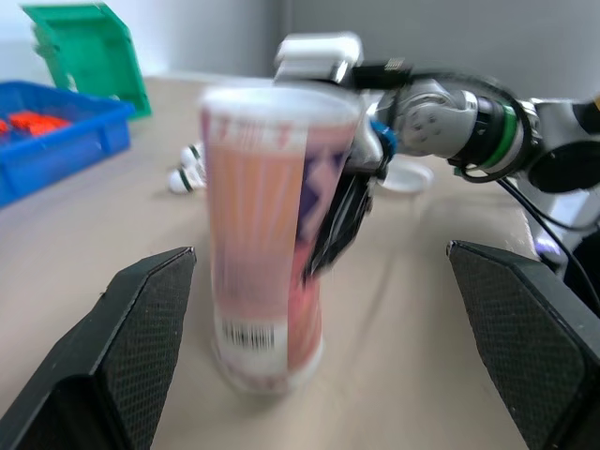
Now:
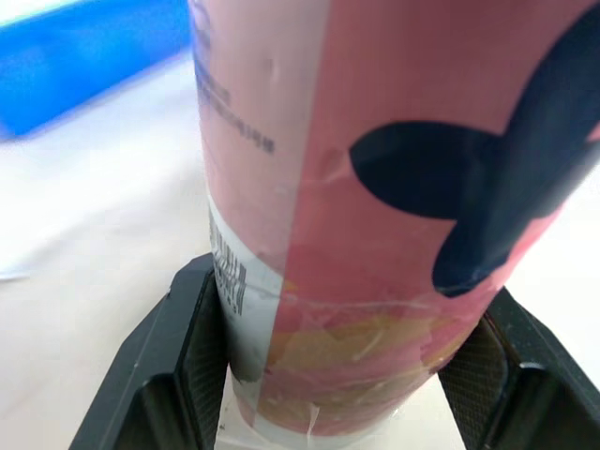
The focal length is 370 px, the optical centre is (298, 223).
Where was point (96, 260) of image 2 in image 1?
out of view
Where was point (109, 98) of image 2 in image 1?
out of view
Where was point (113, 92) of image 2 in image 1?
out of view
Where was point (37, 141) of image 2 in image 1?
out of view
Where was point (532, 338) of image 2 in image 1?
on the gripper
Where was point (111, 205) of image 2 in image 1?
out of view
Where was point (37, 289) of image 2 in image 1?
out of view
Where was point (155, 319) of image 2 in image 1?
on the gripper
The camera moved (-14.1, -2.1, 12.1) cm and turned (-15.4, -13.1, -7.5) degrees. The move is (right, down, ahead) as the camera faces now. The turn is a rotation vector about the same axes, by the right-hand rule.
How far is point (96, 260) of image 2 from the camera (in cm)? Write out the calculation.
Match in image 1: out of view, so can't triangulate
Estimated depth ~ 14.9 cm
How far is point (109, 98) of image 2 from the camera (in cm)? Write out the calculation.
Match in image 1: out of view, so can't triangulate
Estimated depth ~ 23.7 cm
